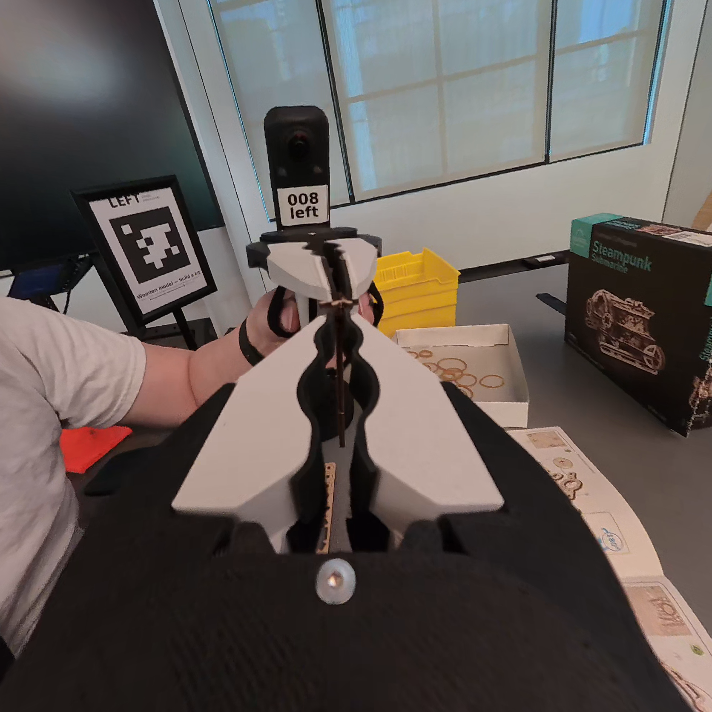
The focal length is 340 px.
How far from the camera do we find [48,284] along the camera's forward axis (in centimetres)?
138.0

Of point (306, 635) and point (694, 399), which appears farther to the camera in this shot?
point (694, 399)

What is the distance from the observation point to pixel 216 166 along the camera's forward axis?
2.43 meters

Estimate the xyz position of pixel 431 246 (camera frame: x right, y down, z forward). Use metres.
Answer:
(0.632, -0.938, 2.904)

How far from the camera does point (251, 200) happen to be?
8.737ft

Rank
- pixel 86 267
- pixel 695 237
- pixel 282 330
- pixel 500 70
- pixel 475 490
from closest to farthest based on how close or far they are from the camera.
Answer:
pixel 475 490 → pixel 282 330 → pixel 695 237 → pixel 86 267 → pixel 500 70

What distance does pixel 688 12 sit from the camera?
2292 mm

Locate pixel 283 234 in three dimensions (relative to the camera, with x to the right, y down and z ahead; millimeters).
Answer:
(-51, -85, 233)

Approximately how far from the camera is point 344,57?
2.34 metres

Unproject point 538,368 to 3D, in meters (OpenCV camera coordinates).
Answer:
(0.239, 0.014, 0.464)

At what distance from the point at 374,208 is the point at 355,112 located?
2.275 feet

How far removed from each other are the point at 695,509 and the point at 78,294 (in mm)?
3434

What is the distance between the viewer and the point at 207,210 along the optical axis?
4.404 ft

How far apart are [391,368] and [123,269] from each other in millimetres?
886

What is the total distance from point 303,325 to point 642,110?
370.8 cm

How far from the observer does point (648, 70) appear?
2.48 meters

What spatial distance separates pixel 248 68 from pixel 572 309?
2936 mm

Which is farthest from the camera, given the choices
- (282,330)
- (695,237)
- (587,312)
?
(587,312)

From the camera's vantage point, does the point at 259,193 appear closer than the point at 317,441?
No

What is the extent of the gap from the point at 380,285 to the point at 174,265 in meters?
0.55

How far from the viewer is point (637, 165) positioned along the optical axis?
8.917ft

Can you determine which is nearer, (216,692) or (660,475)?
(216,692)

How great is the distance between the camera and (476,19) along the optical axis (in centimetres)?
229.0
